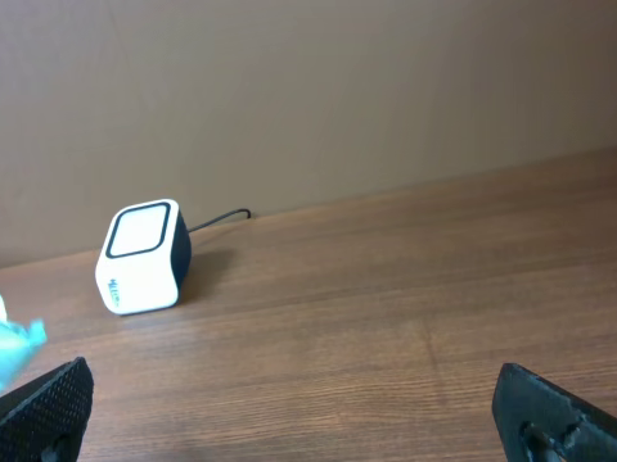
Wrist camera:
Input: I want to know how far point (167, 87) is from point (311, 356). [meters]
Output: 0.40 meters
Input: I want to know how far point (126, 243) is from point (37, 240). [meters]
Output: 0.29 meters
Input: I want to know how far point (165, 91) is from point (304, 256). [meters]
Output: 0.29 meters
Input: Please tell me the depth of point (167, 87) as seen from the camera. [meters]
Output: Looks like 0.55 meters.
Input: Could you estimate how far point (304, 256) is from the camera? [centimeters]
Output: It's roughly 50 centimeters from the lens.
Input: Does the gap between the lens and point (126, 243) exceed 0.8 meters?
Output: no
